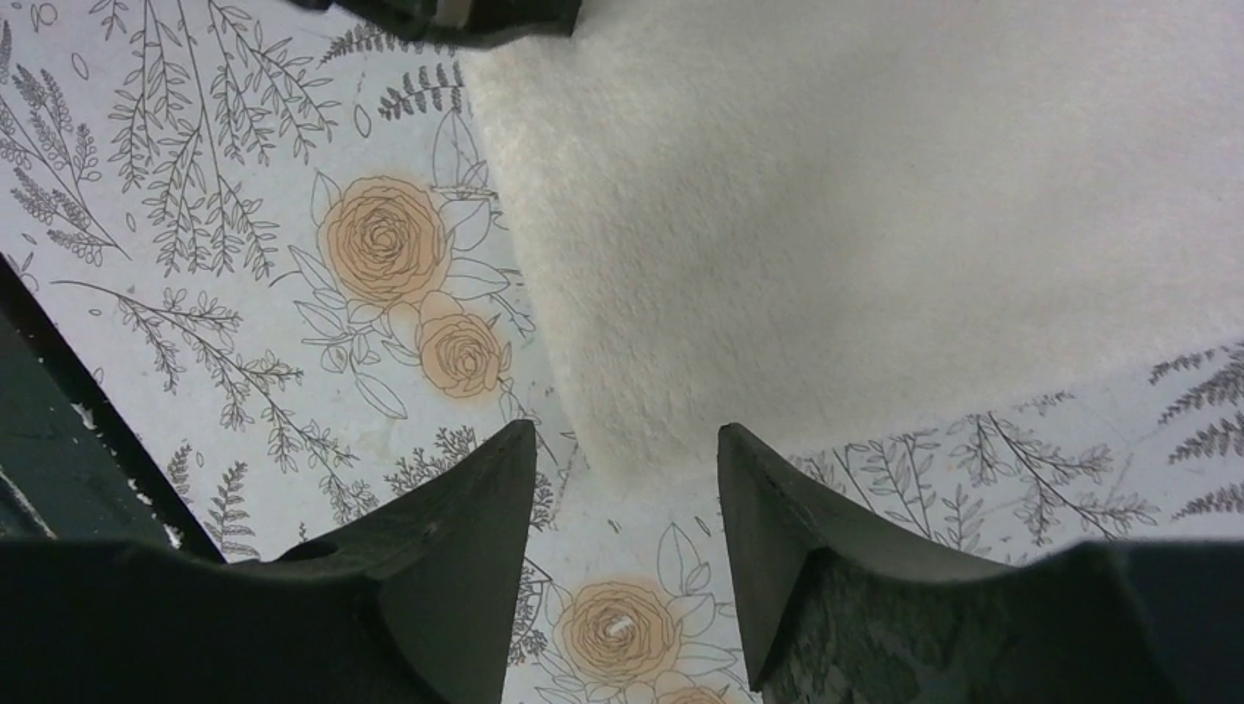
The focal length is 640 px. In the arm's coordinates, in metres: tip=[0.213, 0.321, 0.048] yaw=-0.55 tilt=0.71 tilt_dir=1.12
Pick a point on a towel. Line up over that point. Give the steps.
Towel: at (875, 209)
Spot straight below the gripper: (639, 389)
Error right in the image ≈ 0.064 m
Error up in the image ≈ 0.054 m
Image right, in the arm's axes = (cos(yaw), sin(yaw)) = (cos(-0.55), sin(-0.55)) = (0.853, -0.523)
Image up, in the arm's axes = (-sin(yaw), cos(yaw)) = (0.523, 0.853)
Move = error right × image right + error up × image up = 0.064 × (0.853, -0.523) + 0.054 × (0.523, 0.853) = (0.083, 0.013) m
Goal = tip + move = (0.213, 0.321) + (0.083, 0.013) = (0.296, 0.334) m
Distance to move = √(0.083² + 0.013²) = 0.084 m
Lined up already (within 0.02 m)? 0.084 ≥ 0.02, so no
